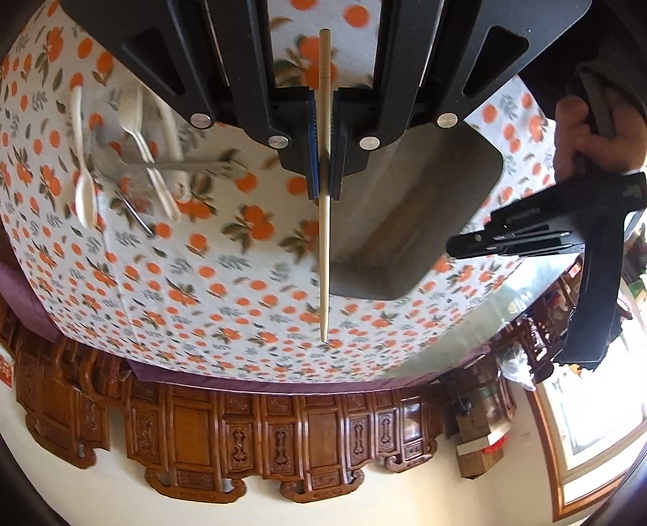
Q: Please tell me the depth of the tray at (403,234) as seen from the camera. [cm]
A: 29.4
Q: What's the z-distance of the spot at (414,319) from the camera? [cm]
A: 47.2
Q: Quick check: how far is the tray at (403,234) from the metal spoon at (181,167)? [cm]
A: 25.6
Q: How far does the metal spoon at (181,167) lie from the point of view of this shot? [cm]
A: 19.1
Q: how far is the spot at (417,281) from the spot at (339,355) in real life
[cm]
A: 33.5
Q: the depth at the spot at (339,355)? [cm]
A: 53.8
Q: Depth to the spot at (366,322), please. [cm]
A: 44.2
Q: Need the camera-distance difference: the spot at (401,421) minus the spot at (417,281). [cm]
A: 110.7
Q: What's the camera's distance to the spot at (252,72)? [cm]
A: 5.0
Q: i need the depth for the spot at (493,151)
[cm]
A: 17.9
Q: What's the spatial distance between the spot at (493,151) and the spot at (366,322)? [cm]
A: 35.4
